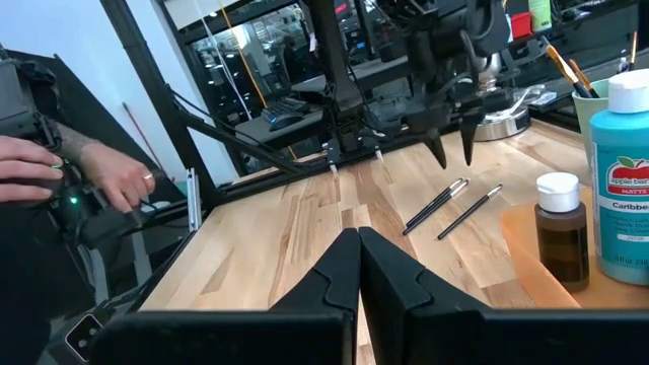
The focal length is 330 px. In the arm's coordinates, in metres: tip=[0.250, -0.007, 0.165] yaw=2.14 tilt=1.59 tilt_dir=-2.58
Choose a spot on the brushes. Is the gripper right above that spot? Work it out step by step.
Brushes: pixel (437, 207)
Spot straight below the gripper: below the picture
Offset right in the picture ≈ 0.089 m
Offset up in the picture ≈ 0.331 m
Picture right, in the arm's axes = (cos(yaw), sin(yaw)) = (cos(2.14), sin(2.14)) = (-0.539, 0.842)
Picture up, in the arm's axes = (-sin(yaw), cos(yaw)) = (-0.842, -0.539)
Move = offset right × picture right + offset up × picture up = 0.089 × (-0.539, 0.842) + 0.331 × (-0.842, -0.539) = (-0.327, -0.103) m
New position = tip + move = (0.250, -0.007) + (-0.327, -0.103) = (-0.077, -0.110) m
Distance to move = √((-0.327)² + (-0.103)²) = 0.343 m
Lined up (within 0.02 m)? 0.343 ≥ 0.02, so no
